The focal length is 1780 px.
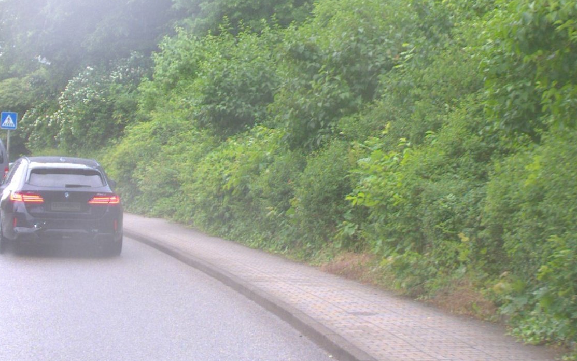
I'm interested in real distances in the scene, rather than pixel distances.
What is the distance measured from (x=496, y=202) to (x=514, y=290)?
7.53 feet

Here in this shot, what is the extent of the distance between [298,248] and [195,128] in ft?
53.1

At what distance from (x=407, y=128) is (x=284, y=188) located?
4623 millimetres

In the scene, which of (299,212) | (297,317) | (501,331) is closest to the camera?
(501,331)

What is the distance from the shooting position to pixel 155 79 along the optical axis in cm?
5689

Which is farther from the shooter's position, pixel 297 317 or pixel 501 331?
pixel 297 317

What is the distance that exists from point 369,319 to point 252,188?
1468 cm

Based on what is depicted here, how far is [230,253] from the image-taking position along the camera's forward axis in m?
26.7

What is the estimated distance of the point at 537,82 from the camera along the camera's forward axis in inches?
703

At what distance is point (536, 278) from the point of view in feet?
55.3

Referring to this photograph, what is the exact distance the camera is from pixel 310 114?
2786 cm

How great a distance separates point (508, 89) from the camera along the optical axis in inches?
731

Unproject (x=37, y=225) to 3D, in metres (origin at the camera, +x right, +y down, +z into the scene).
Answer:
(-3.72, 0.66, 26.31)

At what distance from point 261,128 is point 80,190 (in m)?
8.08

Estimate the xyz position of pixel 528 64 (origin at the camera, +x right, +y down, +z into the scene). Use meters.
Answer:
(2.48, -1.19, 18.45)

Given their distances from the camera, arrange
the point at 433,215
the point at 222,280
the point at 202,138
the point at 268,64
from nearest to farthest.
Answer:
the point at 433,215 → the point at 222,280 → the point at 268,64 → the point at 202,138

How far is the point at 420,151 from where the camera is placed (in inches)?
857

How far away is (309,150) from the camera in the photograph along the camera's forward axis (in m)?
28.7

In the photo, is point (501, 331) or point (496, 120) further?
point (496, 120)

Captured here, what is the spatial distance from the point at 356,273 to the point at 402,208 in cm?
180

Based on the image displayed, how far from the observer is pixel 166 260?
26.4 m

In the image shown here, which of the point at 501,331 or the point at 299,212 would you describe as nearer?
the point at 501,331

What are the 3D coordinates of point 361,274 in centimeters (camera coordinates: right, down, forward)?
(92, 119, 2258)
